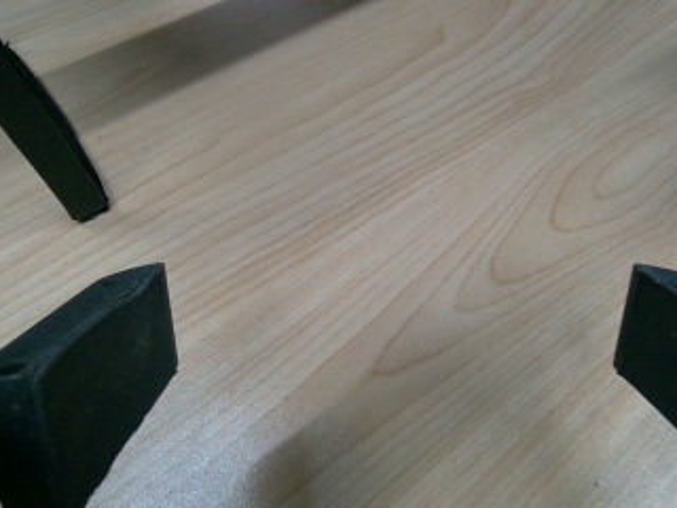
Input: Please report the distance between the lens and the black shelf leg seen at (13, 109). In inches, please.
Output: That's 9.2 in.
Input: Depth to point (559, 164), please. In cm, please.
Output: It's 27.3 cm away.
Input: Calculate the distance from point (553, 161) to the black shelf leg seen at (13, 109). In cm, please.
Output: Just about 29.8 cm.
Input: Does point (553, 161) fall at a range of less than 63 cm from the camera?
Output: yes
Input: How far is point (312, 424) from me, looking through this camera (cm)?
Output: 19.3 cm.
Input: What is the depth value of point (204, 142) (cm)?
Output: Estimated at 33.6 cm.
